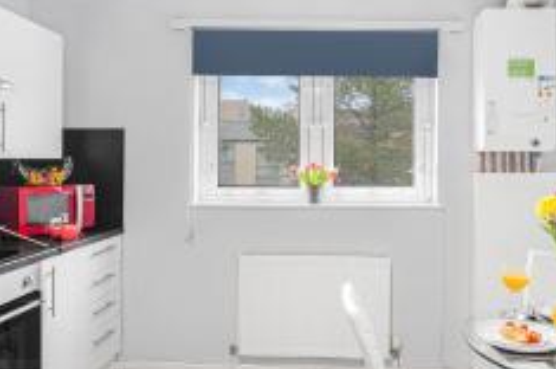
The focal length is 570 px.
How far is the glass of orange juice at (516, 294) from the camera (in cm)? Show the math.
Edges: (515, 270), (515, 319)
Physical size ≈ 17.9 cm
Size in pixels = 319 − 270 = 49 px
Distance = focal length × physical size / size in pixels = 570 × 17.9 / 49 = 208.2 cm
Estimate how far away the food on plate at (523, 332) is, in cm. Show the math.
Edges: (499, 330), (542, 335)
Physical size ≈ 14.8 cm
Size in pixels = √((542 − 499)² + (335 − 330)²) = 43 px
Distance = focal length × physical size / size in pixels = 570 × 14.8 / 43 = 196.2 cm
